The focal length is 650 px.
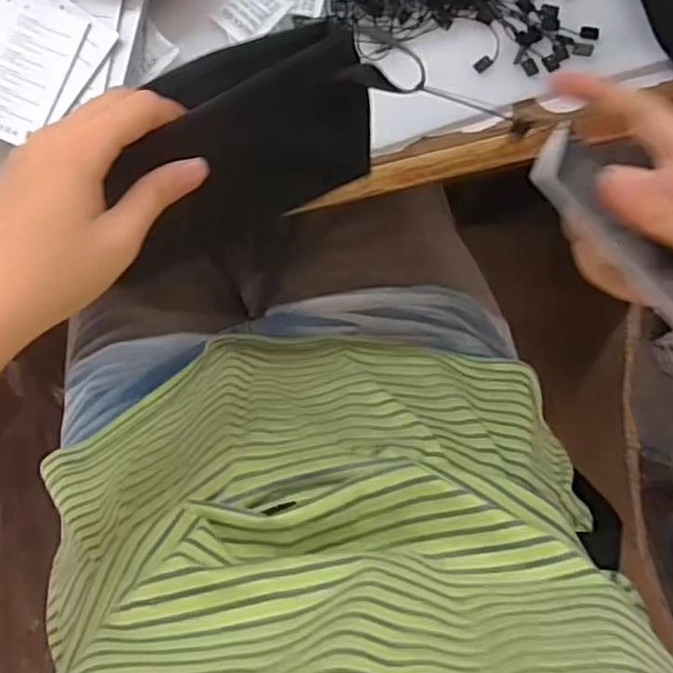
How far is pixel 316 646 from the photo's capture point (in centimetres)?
28.1

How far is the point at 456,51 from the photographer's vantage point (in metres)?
0.402

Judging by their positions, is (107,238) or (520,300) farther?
(520,300)

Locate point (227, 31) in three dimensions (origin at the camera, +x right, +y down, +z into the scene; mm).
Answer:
(-68, -193, 382)

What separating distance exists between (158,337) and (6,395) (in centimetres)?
38.0

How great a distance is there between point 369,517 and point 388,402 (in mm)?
83

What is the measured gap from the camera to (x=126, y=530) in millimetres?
373

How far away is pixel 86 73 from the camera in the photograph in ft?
1.164

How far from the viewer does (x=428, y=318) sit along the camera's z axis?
0.500 m

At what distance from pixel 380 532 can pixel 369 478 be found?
0.023m

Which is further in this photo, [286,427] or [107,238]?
[286,427]

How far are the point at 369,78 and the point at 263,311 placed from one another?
0.254m

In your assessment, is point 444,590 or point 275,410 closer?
point 444,590

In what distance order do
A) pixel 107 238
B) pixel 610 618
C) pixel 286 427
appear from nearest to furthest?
1. pixel 107 238
2. pixel 610 618
3. pixel 286 427

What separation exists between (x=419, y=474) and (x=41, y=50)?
0.319 metres

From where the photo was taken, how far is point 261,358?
438mm

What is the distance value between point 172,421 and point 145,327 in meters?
0.122

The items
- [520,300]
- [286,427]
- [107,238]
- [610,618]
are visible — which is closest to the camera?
[107,238]

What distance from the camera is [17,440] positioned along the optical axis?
0.769 meters

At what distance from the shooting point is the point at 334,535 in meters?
0.343

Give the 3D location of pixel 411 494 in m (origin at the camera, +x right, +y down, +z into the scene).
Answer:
(0.029, 0.070, 0.350)

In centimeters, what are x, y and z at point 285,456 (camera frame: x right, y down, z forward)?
(-3.1, 6.0, 36.6)

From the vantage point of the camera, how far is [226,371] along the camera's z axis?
42.0cm
